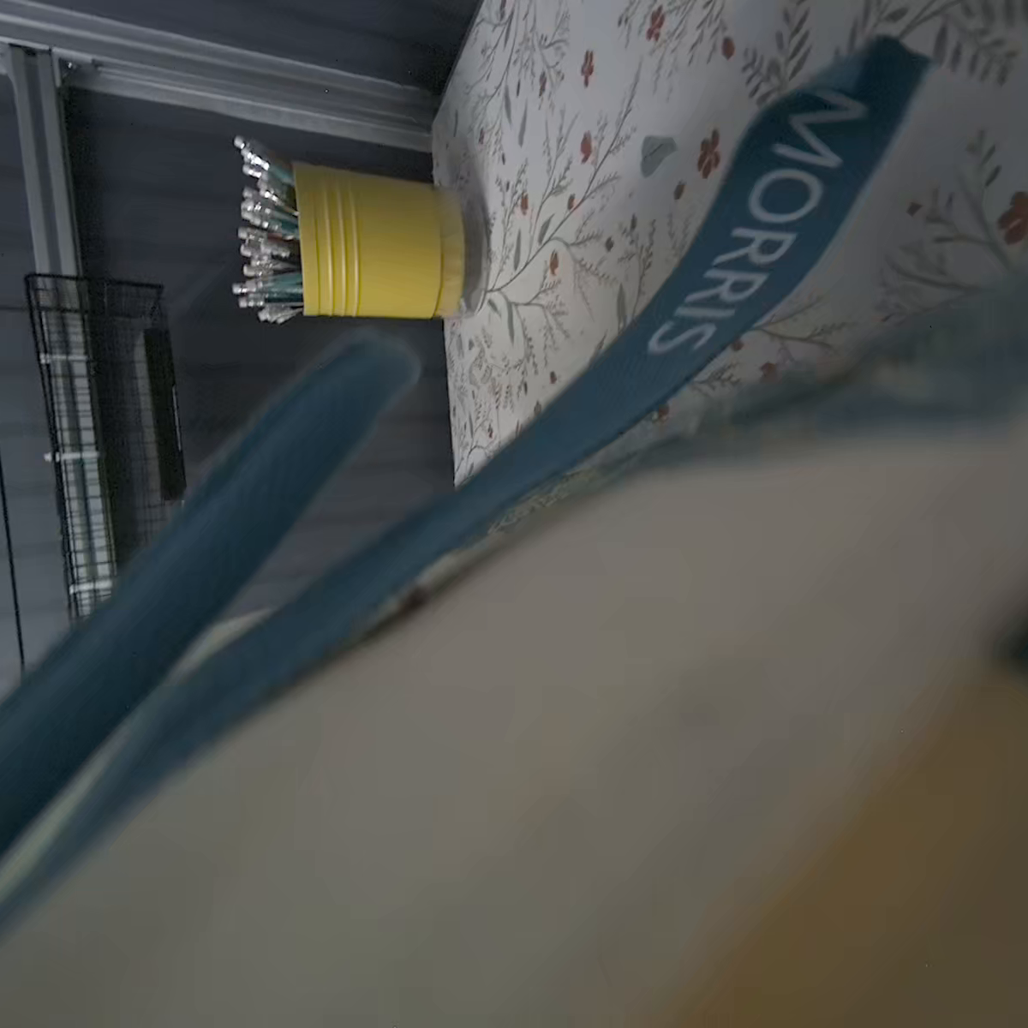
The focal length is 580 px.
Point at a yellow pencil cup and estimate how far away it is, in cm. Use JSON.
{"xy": [381, 230], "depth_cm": 47.3}
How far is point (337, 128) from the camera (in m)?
0.668
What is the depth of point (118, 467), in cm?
59.3
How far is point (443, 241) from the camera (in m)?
0.499
